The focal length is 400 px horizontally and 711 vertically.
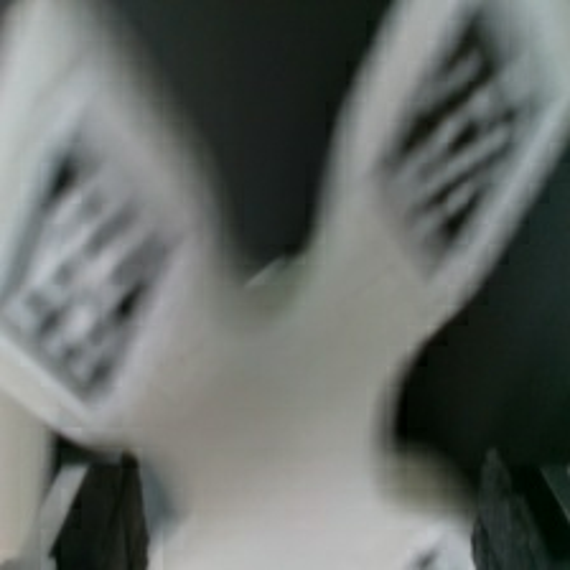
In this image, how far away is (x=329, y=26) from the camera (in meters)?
0.114

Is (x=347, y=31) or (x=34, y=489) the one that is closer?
(x=347, y=31)

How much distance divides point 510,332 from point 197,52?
10.1cm

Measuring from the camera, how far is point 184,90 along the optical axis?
0.415ft

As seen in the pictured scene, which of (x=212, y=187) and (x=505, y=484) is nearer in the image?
(x=505, y=484)

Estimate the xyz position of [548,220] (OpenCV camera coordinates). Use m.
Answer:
(0.066, -0.009, 0.103)

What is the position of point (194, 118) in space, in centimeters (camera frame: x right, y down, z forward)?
(-3.0, -2.9, 12.6)

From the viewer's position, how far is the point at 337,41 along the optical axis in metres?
0.114

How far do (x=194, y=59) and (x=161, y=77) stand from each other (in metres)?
0.012

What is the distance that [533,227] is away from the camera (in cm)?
10.4

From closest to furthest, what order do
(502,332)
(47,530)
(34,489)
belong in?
(47,530) → (502,332) → (34,489)

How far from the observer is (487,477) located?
0.081 m

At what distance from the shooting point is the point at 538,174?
10.1 centimetres

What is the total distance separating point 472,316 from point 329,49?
5.7 centimetres

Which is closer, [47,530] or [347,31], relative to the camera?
[47,530]

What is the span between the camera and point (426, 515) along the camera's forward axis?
109 millimetres

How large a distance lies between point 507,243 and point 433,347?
0.079ft

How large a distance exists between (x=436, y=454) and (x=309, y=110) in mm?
66

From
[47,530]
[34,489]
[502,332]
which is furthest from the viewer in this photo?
[34,489]

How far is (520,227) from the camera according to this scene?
0.343ft

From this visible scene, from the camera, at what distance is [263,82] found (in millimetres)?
120

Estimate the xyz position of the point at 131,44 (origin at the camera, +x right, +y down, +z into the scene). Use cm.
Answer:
(-5.0, -4.2, 12.8)

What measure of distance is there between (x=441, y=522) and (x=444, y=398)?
19mm
